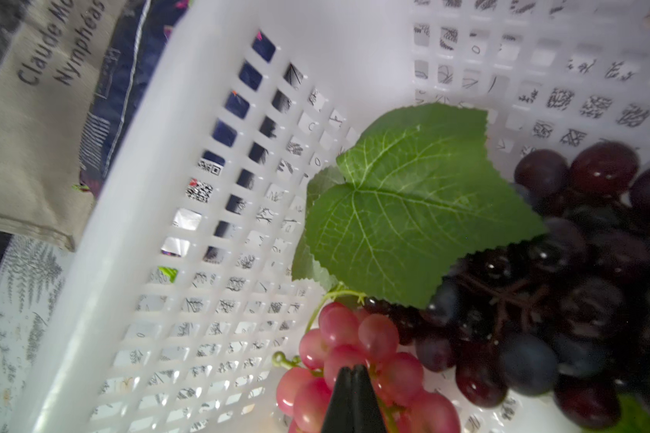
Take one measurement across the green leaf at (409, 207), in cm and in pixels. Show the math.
Actual size ≈ 6.6 cm
Opposite edges: (320, 262), (487, 159)
Apparent size = √((487 - 320)² + (262 - 159)²) = 196 px
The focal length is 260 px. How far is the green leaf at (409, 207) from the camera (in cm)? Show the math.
Depth = focal length × actual size / apparent size = 260 × 6.6 / 196 = 8.8 cm
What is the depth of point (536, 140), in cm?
10.6
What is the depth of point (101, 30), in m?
0.242
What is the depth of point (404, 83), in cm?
11.7
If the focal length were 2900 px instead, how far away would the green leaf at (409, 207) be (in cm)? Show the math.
Depth = focal length × actual size / apparent size = 2900 × 6.6 / 196 = 97.7 cm
